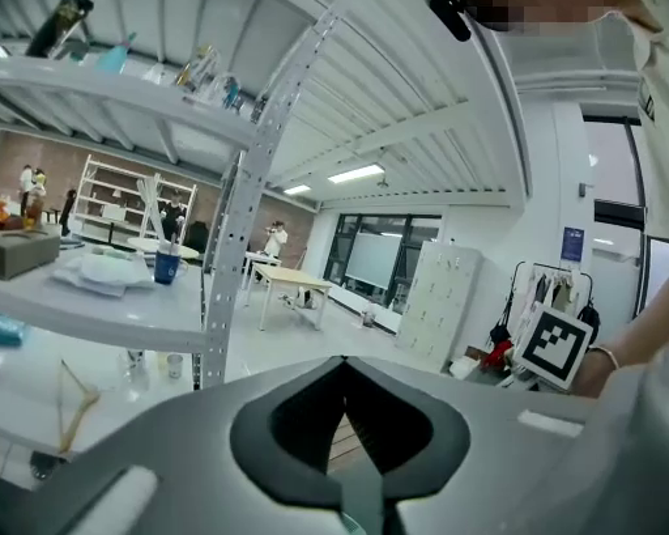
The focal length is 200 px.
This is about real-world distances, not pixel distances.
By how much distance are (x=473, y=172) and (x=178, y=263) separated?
10.851 ft

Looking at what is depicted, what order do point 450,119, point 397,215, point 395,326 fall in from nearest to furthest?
point 450,119 → point 395,326 → point 397,215

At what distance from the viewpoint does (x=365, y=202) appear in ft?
15.385

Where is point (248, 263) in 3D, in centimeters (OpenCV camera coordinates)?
(-184.5, -7.9, 409.1)

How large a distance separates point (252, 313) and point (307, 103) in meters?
3.053

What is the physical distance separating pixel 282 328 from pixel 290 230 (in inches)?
131.77

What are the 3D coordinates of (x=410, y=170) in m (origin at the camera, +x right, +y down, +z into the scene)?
(1.237, -1.583, 2.881)

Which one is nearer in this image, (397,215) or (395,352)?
(395,352)

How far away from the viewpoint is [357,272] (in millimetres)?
5076

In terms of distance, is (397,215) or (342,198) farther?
(342,198)

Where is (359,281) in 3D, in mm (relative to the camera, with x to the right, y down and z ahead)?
(648, 369, 4993)

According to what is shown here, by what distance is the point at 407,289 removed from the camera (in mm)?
3974

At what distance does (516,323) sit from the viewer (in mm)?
1940

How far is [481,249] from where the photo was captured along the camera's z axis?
2.670 metres

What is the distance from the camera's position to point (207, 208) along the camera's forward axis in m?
4.560

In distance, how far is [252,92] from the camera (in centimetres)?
69.5

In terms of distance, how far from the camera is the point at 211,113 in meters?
0.265

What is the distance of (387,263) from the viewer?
4.419m

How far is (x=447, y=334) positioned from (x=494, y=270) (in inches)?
48.02

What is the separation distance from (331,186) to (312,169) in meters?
1.190

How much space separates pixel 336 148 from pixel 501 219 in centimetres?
285.0

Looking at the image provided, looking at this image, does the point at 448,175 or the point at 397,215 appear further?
the point at 397,215

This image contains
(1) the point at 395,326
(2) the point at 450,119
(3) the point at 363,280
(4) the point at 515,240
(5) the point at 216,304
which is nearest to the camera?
(5) the point at 216,304
